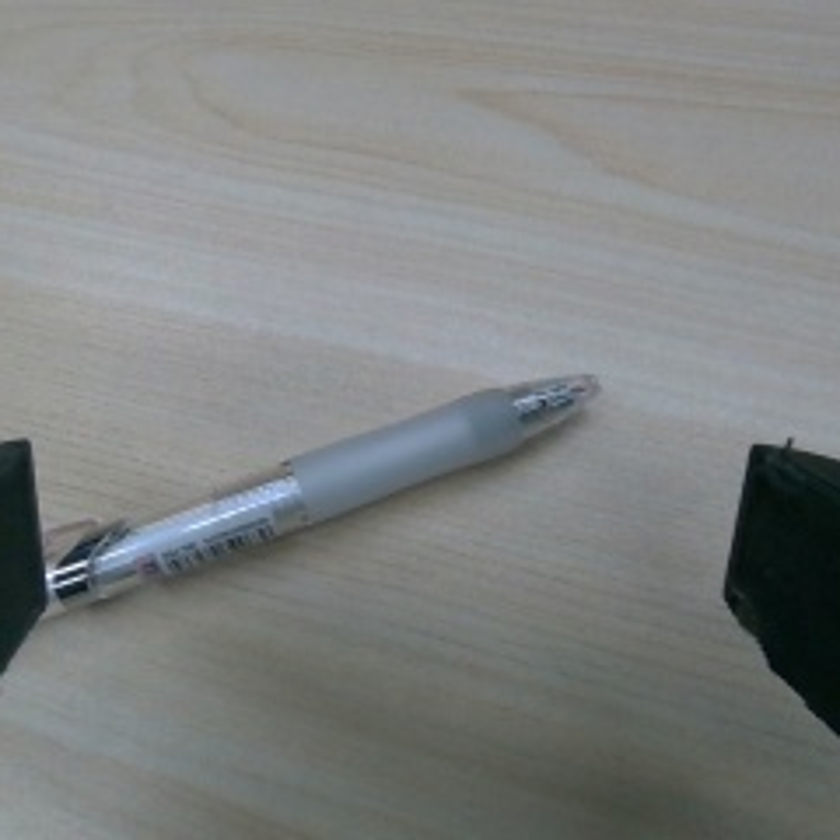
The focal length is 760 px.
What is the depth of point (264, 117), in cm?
17.7
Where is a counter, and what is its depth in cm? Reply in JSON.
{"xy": [453, 180], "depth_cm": 16.3}
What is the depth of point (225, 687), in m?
0.13
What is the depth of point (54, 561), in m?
0.13
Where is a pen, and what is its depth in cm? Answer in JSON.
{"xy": [323, 491], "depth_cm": 13.0}
